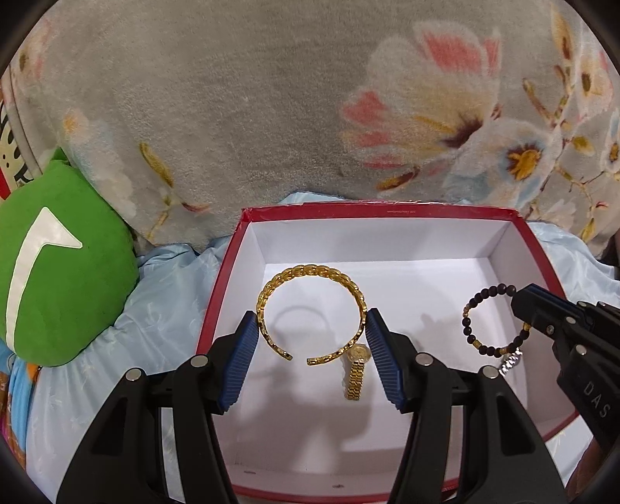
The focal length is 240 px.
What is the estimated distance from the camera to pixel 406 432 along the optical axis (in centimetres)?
15.8

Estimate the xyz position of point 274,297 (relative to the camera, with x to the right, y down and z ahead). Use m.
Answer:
(-0.040, 0.052, 0.269)

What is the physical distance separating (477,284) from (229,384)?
11.81 inches

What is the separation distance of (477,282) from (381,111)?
23.5 centimetres

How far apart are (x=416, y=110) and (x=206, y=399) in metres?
0.267

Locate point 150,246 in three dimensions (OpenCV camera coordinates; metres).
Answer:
(-0.265, -0.008, 0.335)

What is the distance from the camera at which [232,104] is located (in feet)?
0.621

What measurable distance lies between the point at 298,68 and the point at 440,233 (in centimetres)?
22.8

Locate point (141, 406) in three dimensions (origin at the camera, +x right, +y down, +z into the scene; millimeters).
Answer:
(-52, 48, 48)

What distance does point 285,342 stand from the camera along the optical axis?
232mm

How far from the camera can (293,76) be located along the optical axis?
0.172 m

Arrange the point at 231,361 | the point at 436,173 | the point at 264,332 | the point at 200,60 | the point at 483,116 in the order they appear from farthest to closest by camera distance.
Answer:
1. the point at 436,173
2. the point at 483,116
3. the point at 200,60
4. the point at 264,332
5. the point at 231,361

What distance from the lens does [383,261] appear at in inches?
11.26

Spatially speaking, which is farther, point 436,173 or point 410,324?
point 436,173

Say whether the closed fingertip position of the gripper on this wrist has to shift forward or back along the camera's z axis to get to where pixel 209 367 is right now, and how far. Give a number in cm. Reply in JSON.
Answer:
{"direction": "back", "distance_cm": 5.9}

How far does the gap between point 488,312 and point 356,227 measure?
0.195 meters

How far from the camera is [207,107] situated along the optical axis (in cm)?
18.9

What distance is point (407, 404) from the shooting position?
0.062 m

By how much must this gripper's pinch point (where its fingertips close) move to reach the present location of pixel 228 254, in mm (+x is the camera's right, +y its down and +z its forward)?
(-71, -32, 71)

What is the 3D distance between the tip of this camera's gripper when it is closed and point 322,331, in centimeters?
11.7

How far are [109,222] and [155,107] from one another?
195mm

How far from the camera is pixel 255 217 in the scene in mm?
245

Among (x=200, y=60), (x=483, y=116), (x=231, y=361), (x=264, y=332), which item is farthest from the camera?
(x=483, y=116)

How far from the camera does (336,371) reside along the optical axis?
206 millimetres

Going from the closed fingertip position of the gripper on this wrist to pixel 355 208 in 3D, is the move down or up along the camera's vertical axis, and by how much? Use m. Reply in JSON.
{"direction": "up", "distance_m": 0.078}

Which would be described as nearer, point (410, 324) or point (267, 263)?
point (410, 324)

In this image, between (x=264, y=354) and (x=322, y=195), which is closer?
(x=264, y=354)
